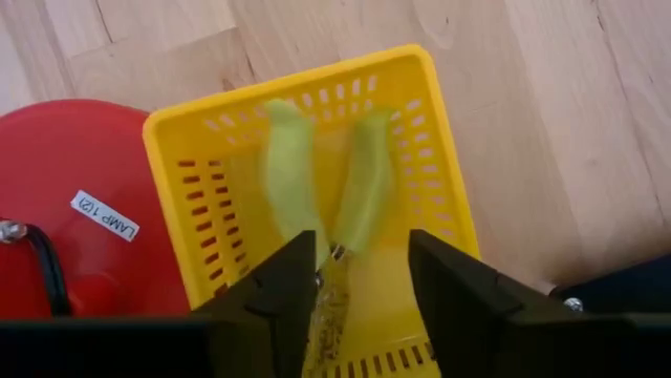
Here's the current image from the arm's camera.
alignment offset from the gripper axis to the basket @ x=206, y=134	Left 2.4 inches, up 1.1 inches
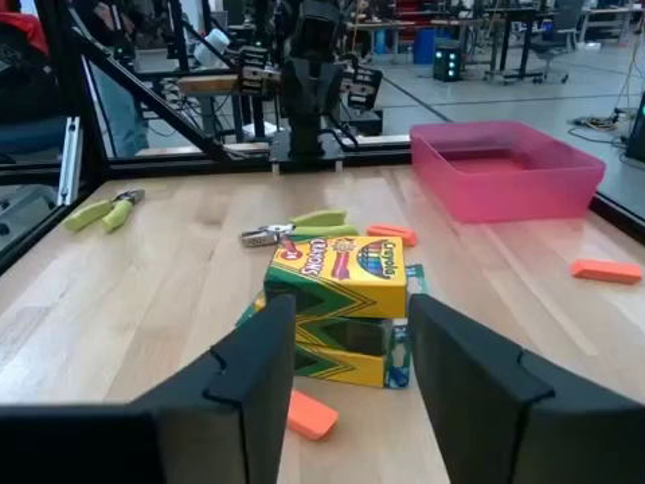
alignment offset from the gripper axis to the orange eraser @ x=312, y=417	Left 0.5 inches, down 5.9 inches
